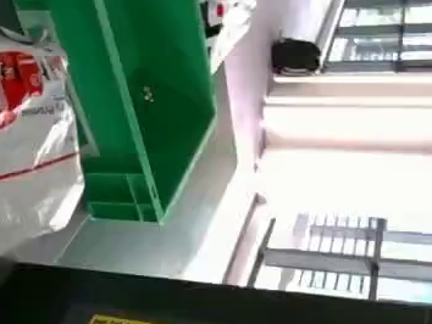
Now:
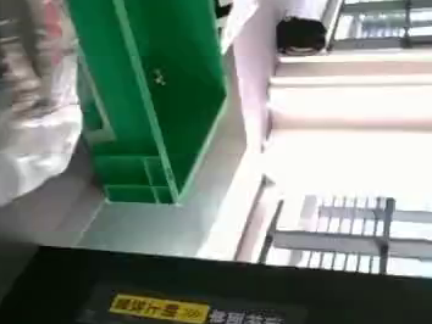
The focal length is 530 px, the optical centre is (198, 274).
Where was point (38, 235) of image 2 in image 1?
[16, 252]
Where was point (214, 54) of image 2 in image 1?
[203, 72]
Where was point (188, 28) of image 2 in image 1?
[177, 47]
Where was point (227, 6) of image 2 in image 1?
[217, 26]
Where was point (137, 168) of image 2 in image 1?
[120, 185]
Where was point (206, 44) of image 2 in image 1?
[196, 63]
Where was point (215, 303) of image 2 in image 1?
out of view
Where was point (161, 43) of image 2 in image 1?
[150, 60]
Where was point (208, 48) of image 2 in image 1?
[197, 66]
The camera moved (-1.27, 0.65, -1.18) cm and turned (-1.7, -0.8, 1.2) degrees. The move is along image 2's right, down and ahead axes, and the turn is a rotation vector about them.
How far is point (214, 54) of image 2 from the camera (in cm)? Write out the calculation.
Match in image 1: (203, 72)
Lens distortion: small
Corrected for the turn = (203, 72) rotated by (1.7, 0.8, -1.2) degrees = (206, 54)
Parallax in x = 206 − 214 = -8 px, too small to triangulate
Estimated depth ≈ 84.3 cm
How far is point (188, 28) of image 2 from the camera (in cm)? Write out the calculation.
Match in image 1: (177, 47)
Lens distortion: small
Corrected for the turn = (177, 47) rotated by (1.7, 0.8, -1.2) degrees = (179, 29)
Parallax in x = 179 − 188 = -9 px, too small to triangulate
Estimated depth ≈ 82.3 cm
